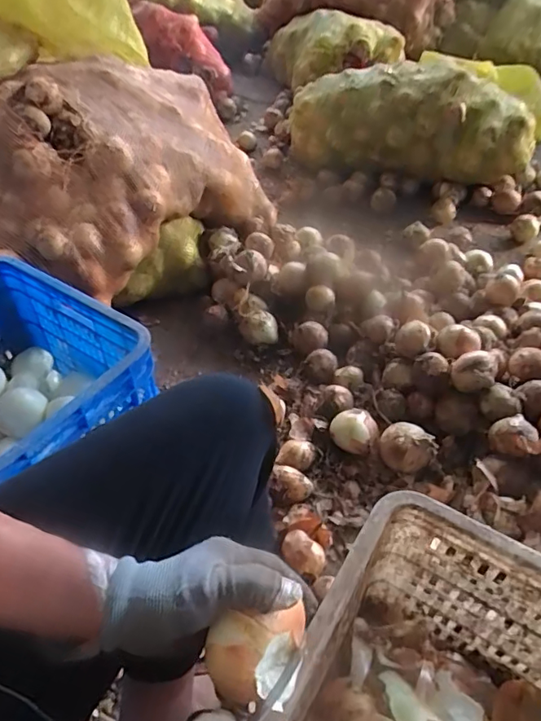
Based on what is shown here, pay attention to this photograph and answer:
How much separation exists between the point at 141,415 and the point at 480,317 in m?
0.817

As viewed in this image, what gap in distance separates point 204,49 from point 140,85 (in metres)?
0.991

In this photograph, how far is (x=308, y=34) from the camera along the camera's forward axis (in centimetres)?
228.5

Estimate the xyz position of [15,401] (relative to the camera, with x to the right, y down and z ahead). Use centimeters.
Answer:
(-39.4, 6.3, 79.0)

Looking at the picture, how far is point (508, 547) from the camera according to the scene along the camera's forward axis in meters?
0.471

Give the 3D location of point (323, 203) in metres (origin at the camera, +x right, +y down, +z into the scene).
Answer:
(0.168, -0.500, 1.636)

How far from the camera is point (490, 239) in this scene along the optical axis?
1.461m

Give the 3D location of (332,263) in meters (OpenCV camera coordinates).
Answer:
(0.136, -0.213, 1.129)

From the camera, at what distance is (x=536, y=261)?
1248mm

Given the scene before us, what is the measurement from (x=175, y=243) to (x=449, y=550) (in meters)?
0.875

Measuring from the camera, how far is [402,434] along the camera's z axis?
32.83 inches

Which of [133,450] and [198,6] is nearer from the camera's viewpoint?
[133,450]

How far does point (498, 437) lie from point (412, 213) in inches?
37.20

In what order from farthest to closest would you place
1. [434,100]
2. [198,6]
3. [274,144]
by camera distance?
[198,6], [274,144], [434,100]

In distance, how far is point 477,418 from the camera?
89.0cm

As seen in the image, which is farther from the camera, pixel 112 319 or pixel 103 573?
pixel 112 319

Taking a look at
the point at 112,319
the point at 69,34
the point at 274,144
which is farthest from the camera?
the point at 274,144

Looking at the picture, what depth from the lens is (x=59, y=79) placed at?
104.6 cm

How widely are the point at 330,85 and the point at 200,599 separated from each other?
1659 millimetres

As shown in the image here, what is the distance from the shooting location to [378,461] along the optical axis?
2.814 feet

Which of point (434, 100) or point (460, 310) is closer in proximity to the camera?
point (460, 310)

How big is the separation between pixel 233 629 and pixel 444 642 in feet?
1.461

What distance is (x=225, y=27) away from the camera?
248.2 cm
